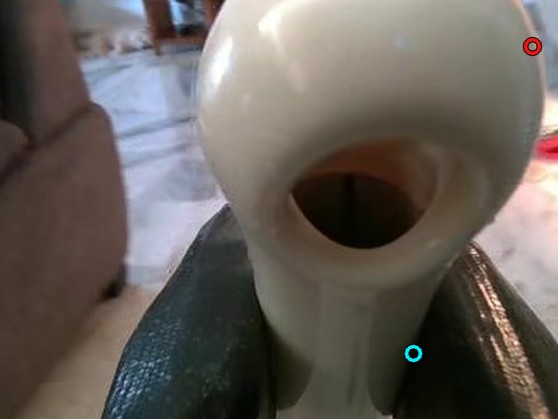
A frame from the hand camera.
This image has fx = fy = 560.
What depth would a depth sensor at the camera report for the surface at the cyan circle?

roughly 2.9 in

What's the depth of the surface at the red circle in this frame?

roughly 2.6 in

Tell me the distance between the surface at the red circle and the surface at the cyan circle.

roughly 1.6 in

